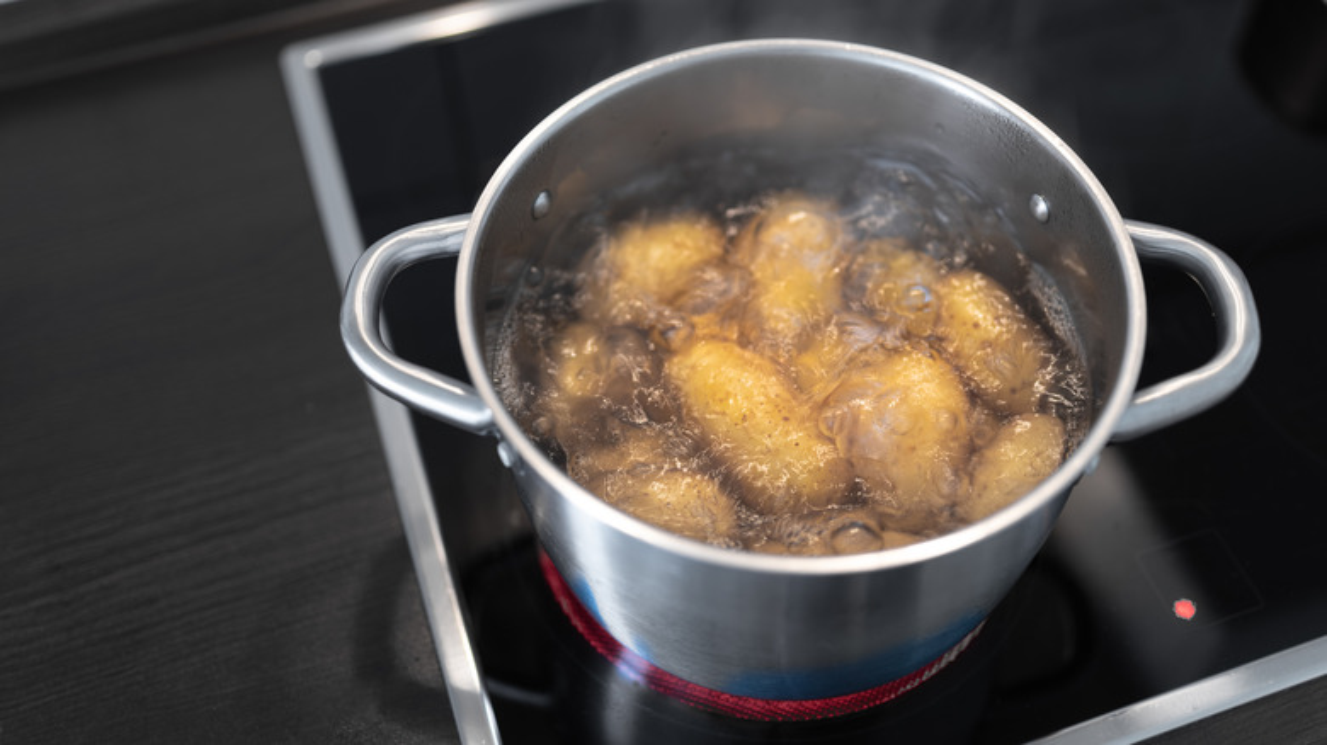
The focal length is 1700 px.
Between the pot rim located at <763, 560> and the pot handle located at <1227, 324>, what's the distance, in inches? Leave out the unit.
7.4
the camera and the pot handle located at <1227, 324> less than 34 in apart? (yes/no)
yes
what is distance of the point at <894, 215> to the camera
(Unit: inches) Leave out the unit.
28.4
